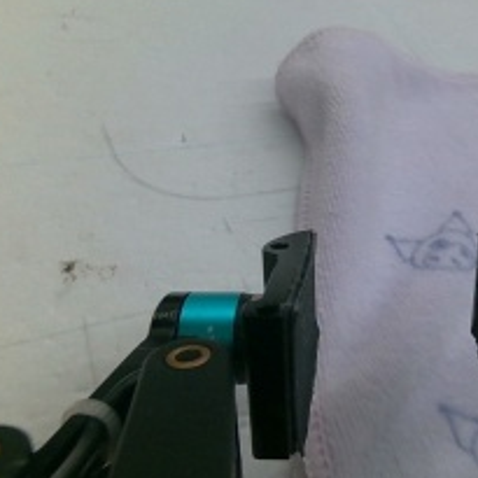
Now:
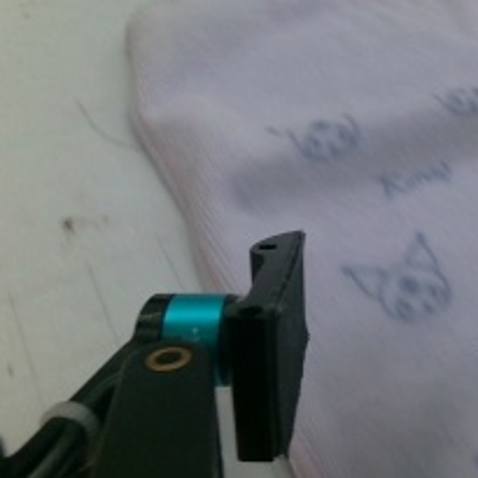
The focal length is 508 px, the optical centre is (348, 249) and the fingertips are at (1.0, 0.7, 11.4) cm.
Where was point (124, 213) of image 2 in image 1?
[136, 264]
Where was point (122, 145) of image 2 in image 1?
[144, 185]
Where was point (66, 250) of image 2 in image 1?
[61, 298]
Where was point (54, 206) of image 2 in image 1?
[57, 244]
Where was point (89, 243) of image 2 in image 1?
[89, 294]
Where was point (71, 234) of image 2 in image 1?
[70, 280]
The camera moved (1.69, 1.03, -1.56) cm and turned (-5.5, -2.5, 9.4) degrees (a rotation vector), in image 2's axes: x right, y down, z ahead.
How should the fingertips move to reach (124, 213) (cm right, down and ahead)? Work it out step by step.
Same point in image 1: (136, 264)
Lens distortion: small
With the camera's turn undone = (136, 264) rotated by (5.5, 2.5, -9.4) degrees = (163, 248)
Shift in x = 163 − 124 = 39 px
Pixels from centre = 163 − 348 = -185 px
Depth = (focal length × move right − pixels from centre × move ahead) ÷ shift = (508 × 1.69 − (-185) × (-1.56)) ÷ 39 = (858.52 − 288.6) ÷ 39 = 569.92 ÷ 39 = 14.6 cm
Right of the camera = (x − centre x) × depth ÷ focal length = (124 − 348) × 14.6 ÷ 508 = -6.4 cm
Down from the camera = (y − centre y) × depth ÷ focal length = (213 − 249) × 14.6 ÷ 508 = -1.0 cm
Offset = (right, down, depth) − fingertips = (-6.4, -1.0, 14.6) − (1.0, 0.7, 11.4) = (-7.4, -1.7, 3.2) cm
Between the fingers? no
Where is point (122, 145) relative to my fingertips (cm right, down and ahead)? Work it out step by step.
Same point in image 1: (144, 185)
Lens distortion: small
With the camera's turn undone = (144, 185) rotated by (5.5, 2.5, -9.4) degrees = (155, 169)
Shift in x = 155 − 122 = 33 px
Pixels from centre = 155 − 348 = -193 px
Depth = (focal length × move right − pixels from centre × move ahead) ÷ shift = (508 × 1.69 − (-193) × (-1.56)) ÷ 33 = (858.52 − 301.08) ÷ 33 = 557.44 ÷ 33 = 16.9 cm
Right of the camera = (x − centre x) × depth ÷ focal length = (122 − 348) × 16.9 ÷ 508 = -7.5 cm
Down from the camera = (y − centre y) × depth ÷ focal length = (145 − 249) × 16.9 ÷ 508 = -3.5 cm
Offset = (right, down, depth) − fingertips = (-7.5, -3.5, 16.9) − (1.0, 0.7, 11.4) = (-8.5, -4.2, 5.5) cm
Between the fingers? no
